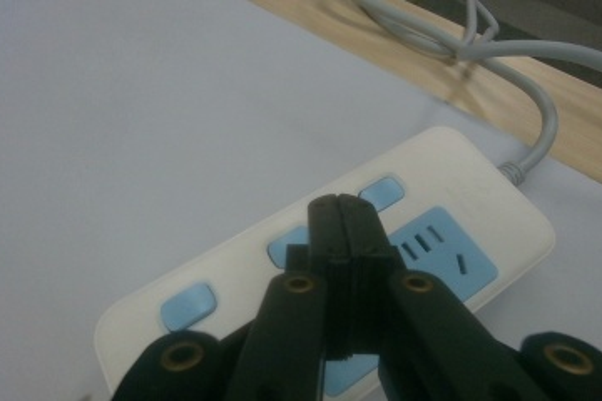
Prompt: What is the camera-relative position of the power strip, in cm, with the axes x forward, y right, z down?
Response: (14.0, 6.5, 1.3)

Prompt: Please state where the blue switch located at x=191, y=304 is relative to the camera as three numbers (x, y, z) in cm, using axes x forward, y right, z down.
Response: (12.6, -4.0, 3.6)

